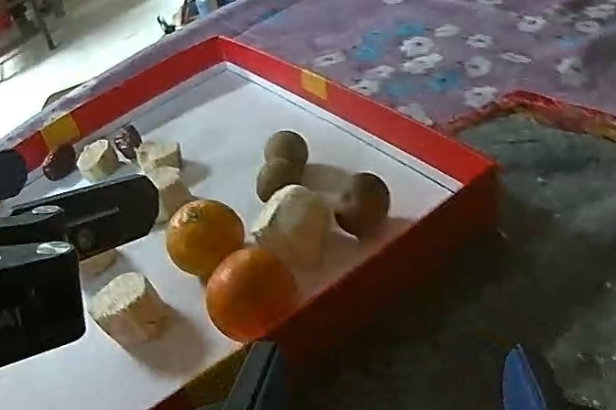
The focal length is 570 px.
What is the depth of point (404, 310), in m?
0.216
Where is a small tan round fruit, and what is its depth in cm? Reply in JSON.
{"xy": [363, 207], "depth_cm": 23.2}
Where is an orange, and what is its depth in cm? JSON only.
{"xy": [252, 294], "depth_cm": 19.0}
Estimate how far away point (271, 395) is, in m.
0.100
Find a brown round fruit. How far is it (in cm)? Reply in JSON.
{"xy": [272, 170], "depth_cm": 26.6}
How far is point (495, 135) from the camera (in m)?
0.281
